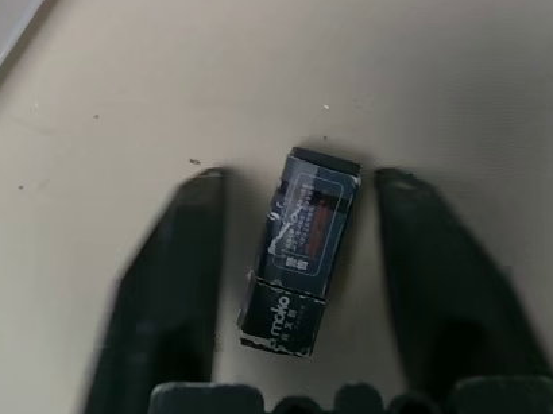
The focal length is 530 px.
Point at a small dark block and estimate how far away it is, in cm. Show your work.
Pixel: (302, 251)
Edges: (272, 351), (327, 156)
Span in the image = sqrt((327 - 272)^2 + (351 - 156)^2) = 203 px
True span ≈ 4.2 cm
Distance from the camera = focal length * true span / span in the image = 530 * 4.2 / 203 = 11.0 cm
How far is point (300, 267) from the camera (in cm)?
11.0
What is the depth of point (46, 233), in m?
0.12
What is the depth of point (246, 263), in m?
0.12
